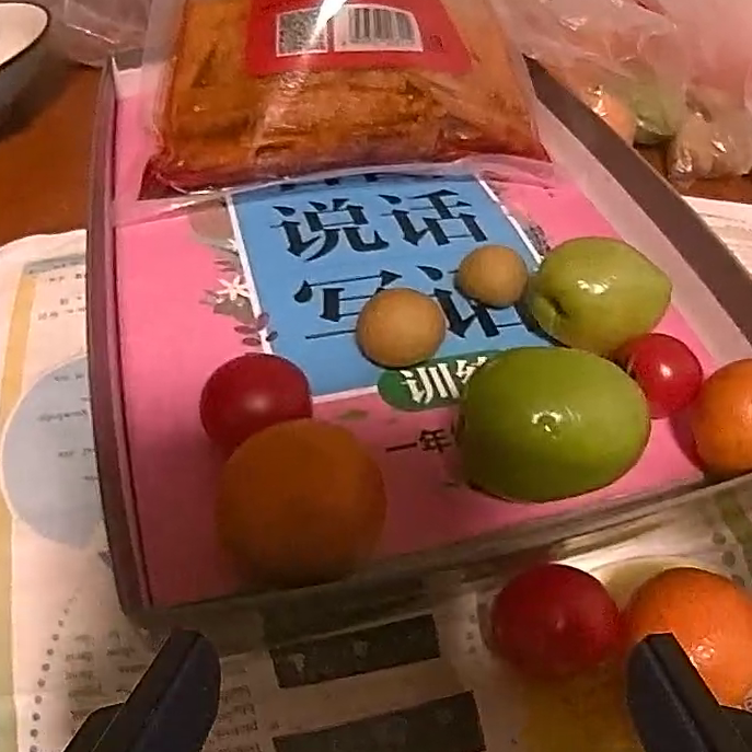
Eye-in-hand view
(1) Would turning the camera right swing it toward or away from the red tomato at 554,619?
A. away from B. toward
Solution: B.
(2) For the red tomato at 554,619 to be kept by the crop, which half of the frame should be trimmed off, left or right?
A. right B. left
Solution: B.
